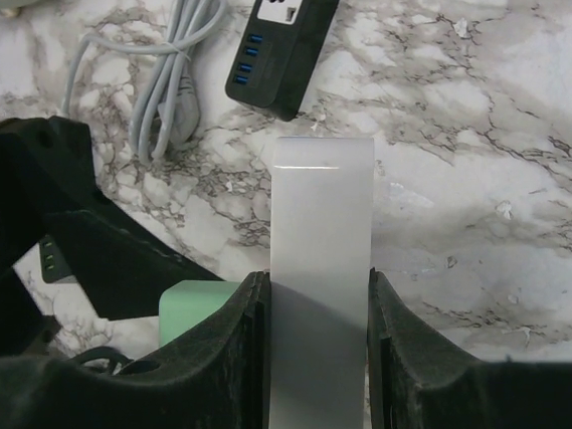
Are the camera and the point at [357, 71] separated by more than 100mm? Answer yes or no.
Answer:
yes
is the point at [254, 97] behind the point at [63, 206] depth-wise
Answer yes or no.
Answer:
yes
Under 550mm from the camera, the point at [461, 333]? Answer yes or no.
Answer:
yes
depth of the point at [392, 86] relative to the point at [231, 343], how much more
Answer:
206mm
